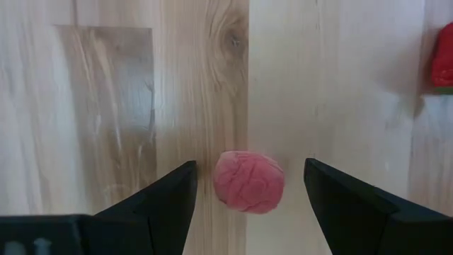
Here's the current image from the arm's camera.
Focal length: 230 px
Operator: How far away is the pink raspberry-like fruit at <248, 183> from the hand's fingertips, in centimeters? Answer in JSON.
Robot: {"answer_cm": 1.6}
